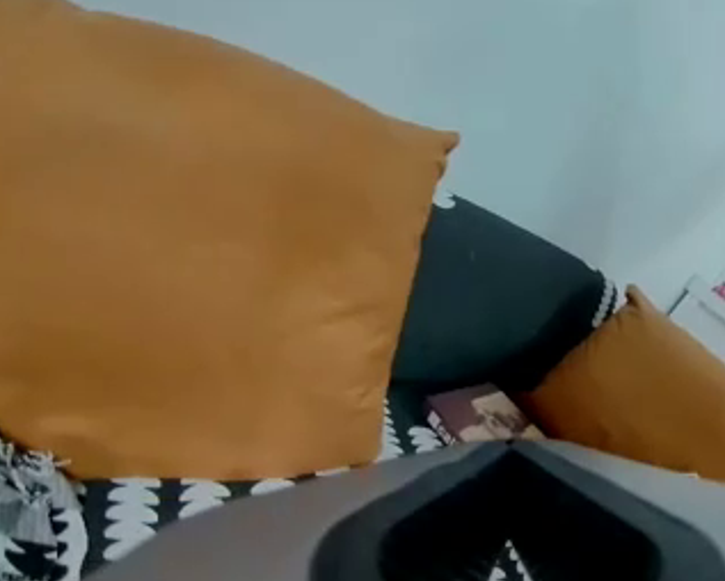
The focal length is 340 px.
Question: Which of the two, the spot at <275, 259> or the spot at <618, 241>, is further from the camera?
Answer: The spot at <618, 241>

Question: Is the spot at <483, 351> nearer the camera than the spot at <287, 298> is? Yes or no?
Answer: No

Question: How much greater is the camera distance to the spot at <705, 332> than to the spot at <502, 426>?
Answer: 23.2 cm

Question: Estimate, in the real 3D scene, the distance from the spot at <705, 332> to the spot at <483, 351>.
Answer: 87.0 cm

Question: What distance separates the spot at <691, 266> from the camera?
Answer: 72.4 cm

